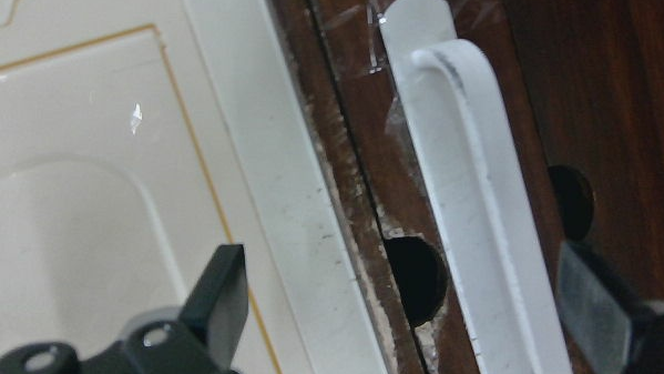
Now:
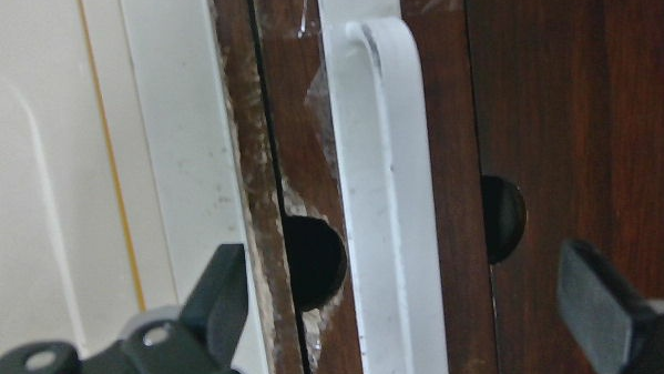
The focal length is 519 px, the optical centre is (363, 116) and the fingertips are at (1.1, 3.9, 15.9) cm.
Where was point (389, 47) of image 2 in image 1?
[466, 67]
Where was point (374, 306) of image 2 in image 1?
[480, 308]
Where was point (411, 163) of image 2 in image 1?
[504, 169]
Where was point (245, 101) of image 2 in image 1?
[335, 141]
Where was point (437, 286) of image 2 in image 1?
[544, 276]
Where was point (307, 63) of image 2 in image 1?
[382, 96]
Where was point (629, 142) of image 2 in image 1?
out of view
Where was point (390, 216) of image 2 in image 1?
[492, 222]
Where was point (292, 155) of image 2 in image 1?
[382, 183]
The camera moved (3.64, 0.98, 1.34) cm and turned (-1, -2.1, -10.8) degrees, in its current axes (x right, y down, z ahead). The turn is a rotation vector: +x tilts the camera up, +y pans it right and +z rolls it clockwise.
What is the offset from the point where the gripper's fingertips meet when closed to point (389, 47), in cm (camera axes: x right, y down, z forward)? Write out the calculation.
Same point in image 1: (466, 67)
Lens distortion: small
Without the rotation = (466, 67) rotated by (1, 2.1, 10.8) degrees = (494, 80)
Parallax in x = 494 - 389 = 105 px
Pixels from centre = 494 - 363 = 131 px
Depth = (focal length · move right - pixels from centre · move ahead) / parallax = (519 · 3.64 - 131 · 1.34) / 105 = (1889.16 - 175.54) / 105 = 1713.62 / 105 = 16.3 cm
Right of the camera = (x - centre x) · depth / focal length = (389 - 363) · 16.3 / 519 = 0.8 cm
Down from the camera = (y - centre y) · depth / focal length = (47 - 116) · 16.3 / 519 = -2.2 cm
From the fingertips = (right, down, depth) - fingertips = (0.8, -2.2, 16.3) - (1.1, 3.9, 15.9) = (-0.3, -6.1, 0.4) cm
Between the fingers? no
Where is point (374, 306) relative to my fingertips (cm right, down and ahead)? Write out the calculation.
Same point in image 1: (480, 308)
Lens distortion: small
Without the rotation = (480, 308) rotated by (1, 2.1, 10.8) degrees = (462, 320)
Parallax in x = 462 - 374 = 88 px
Pixels from centre = 462 - 363 = 99 px
Depth = (focal length · move right - pixels from centre · move ahead) / parallax = (519 · 3.64 - 99 · 1.34) / 88 = (1889.16 - 132.66) / 88 = 1756.5 / 88 = 20.0 cm
Right of the camera = (x - centre x) · depth / focal length = (374 - 363) · 20.0 / 519 = 0.4 cm
Down from the camera = (y - centre y) · depth / focal length = (306 - 116) · 20.0 / 519 = 7.3 cm
From the fingertips = (right, down, depth) - fingertips = (0.4, 7.3, 20.0) - (1.1, 3.9, 15.9) = (-0.7, 3.4, 4.1) cm
Between the fingers? no
